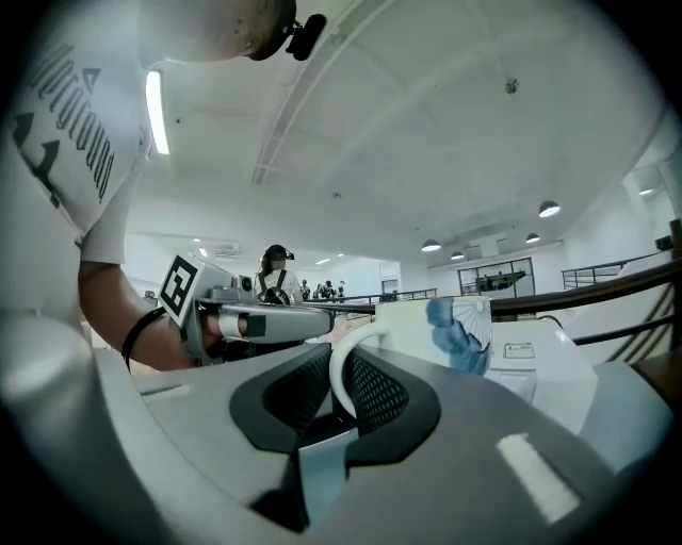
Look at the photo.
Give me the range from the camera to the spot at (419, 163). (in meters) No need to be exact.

2.9

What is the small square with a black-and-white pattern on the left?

It is a fiducial marker, a printed tag that a camera can track.

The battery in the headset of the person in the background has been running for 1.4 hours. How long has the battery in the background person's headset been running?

1.4 hours

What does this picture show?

A fisheye view from a hand-held gripper shows its dark jaws around the handle of a white mug, with a person in a printed white shirt alongside and a large white room with other people behind.

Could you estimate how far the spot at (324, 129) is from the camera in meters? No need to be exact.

2.1

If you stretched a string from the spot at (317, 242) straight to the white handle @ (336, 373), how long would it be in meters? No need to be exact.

4.0

